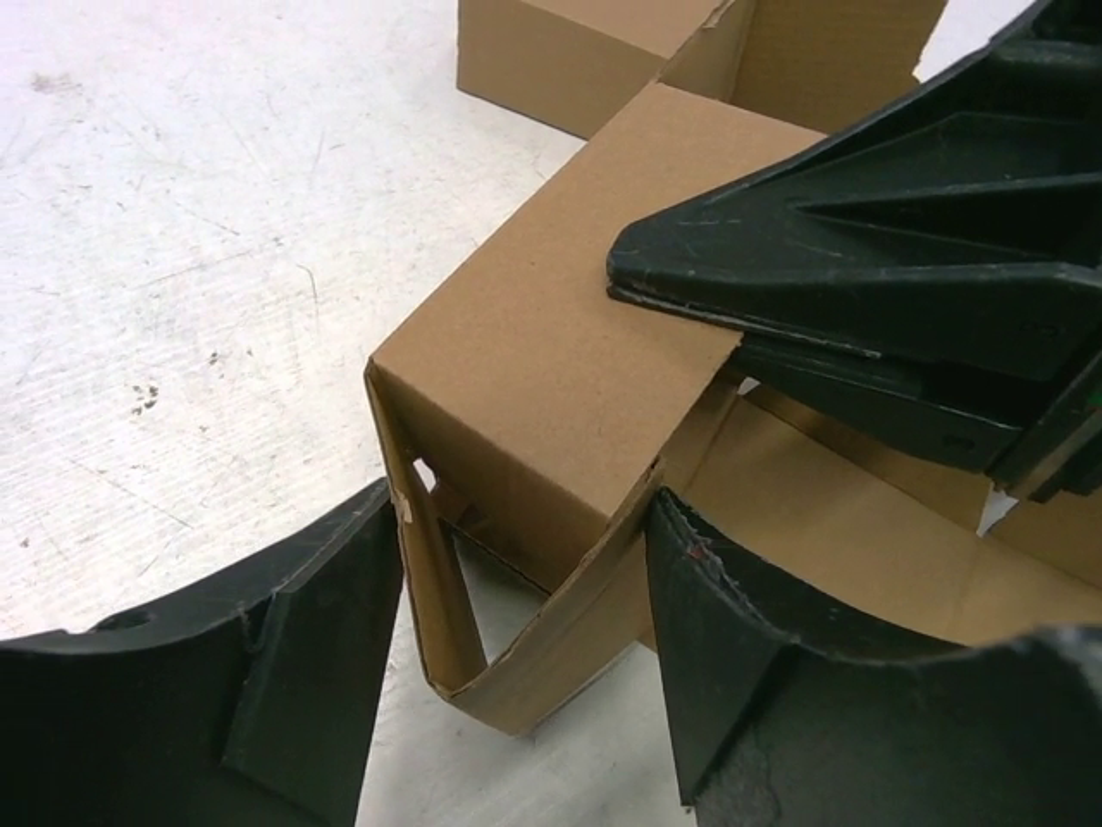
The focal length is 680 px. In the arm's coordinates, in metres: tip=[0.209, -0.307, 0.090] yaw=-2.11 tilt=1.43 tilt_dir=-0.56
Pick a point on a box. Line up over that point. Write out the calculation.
Box: at (553, 400)
Where the gripper would land: (524, 499)
Error right in the picture ≈ 0.001 m
Error up in the picture ≈ 0.008 m
Picture right, in the arm's axes = (cos(yaw), sin(yaw)) = (cos(-2.11), sin(-2.11)) = (-0.513, -0.858)
Picture up, in the arm's axes = (-sin(yaw), cos(yaw)) = (0.858, -0.513)
Move = error right × picture right + error up × picture up = 0.001 × (-0.513, -0.858) + 0.008 × (0.858, -0.513) = (0.006, -0.005) m
New position = tip + move = (0.209, -0.307) + (0.006, -0.005) = (0.215, -0.312) m
Length of the move = √(0.006² + (-0.005)²) = 0.008 m
Lined up before the move (within 0.02 m)? 0.008 < 0.02, so yes
